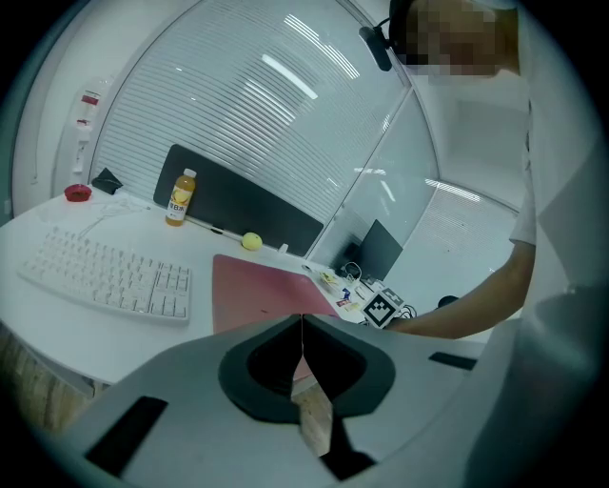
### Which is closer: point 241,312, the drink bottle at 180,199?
point 241,312

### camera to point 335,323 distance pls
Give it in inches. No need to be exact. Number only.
3

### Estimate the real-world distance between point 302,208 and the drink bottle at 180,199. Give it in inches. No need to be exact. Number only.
21

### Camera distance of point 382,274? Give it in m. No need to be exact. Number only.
1.17

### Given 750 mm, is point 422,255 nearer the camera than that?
No

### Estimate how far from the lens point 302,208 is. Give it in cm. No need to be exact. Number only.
74

